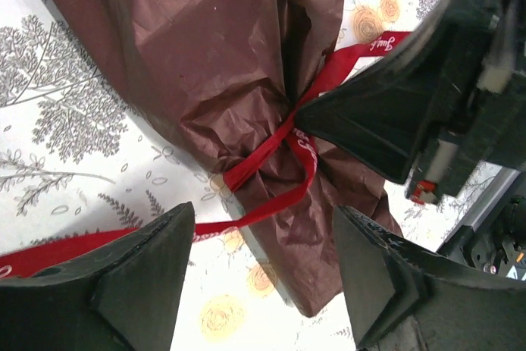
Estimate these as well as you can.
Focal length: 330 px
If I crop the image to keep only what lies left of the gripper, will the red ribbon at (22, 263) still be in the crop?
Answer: Yes.
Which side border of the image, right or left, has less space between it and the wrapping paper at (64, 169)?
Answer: Left.
